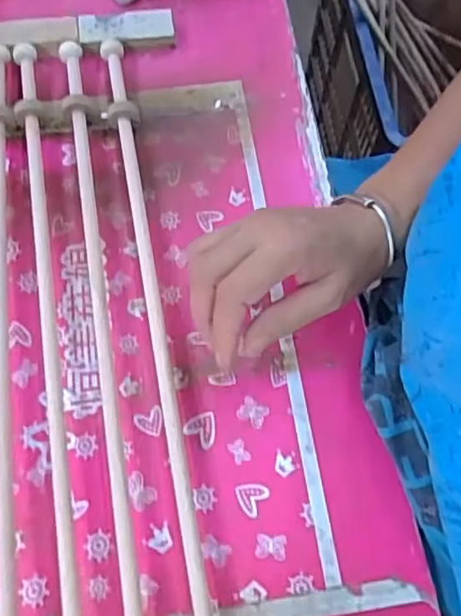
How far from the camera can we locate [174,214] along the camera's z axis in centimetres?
46.8

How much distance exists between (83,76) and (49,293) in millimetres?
198

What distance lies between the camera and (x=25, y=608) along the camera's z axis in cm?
37.7

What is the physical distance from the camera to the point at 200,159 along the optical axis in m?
0.48

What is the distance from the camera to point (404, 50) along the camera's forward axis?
99.6cm

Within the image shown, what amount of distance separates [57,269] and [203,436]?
161 mm

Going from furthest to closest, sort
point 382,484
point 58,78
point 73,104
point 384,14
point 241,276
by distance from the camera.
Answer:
1. point 384,14
2. point 58,78
3. point 73,104
4. point 382,484
5. point 241,276

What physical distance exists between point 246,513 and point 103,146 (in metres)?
0.29

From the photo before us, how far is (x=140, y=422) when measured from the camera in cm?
41.7

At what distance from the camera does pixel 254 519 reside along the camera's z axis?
0.40 meters

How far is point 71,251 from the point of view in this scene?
1.501 feet

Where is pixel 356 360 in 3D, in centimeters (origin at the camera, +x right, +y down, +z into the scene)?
(8.7, 3.5, 42.9)

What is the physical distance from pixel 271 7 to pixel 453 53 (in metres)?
0.70

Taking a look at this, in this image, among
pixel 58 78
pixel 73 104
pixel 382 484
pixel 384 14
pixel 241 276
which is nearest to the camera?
pixel 241 276

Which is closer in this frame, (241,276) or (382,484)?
(241,276)

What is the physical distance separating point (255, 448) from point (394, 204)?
0.18 m

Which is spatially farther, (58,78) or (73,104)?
(58,78)

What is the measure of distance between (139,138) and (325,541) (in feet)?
1.07

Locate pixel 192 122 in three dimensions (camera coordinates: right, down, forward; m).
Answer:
(-0.032, -0.153, 0.493)

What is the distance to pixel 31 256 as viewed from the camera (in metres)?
0.46

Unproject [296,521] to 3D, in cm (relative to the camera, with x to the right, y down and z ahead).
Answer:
(4.1, 13.1, 39.5)

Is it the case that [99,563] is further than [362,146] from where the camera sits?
No

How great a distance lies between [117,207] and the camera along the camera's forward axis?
46.8cm
